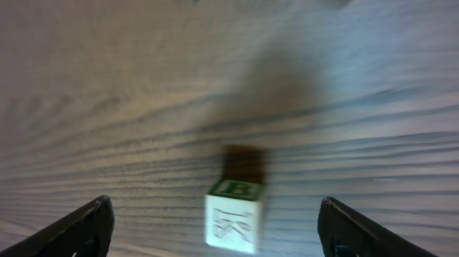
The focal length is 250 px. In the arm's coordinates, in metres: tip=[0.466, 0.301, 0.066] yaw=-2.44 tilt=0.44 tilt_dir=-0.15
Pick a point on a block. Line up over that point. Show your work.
Block: pixel (235, 196)
Spot straight below the gripper: (246, 163)
Gap right in the picture ~ 0.000 m
Gap up in the picture ~ -0.011 m
Picture right, in the arm's axes = (cos(yaw), sin(yaw)) = (cos(-2.44), sin(-2.44)) = (-0.764, -0.645)
Picture up, in the arm's axes = (-sin(yaw), cos(yaw)) = (0.645, -0.764)
Move = gap right * picture right + gap up * picture up = 0.000 * (-0.764, -0.645) + (-0.011) * (0.645, -0.764) = (-0.007, 0.008) m
Target = tip + move = (0.466, 0.301) + (-0.007, 0.008) = (0.459, 0.309) m
Length of the move = sqrt((-0.007)**2 + 0.008**2) = 0.011 m
Already lined up (within 0.02 m)? 0.011 < 0.02, so yes
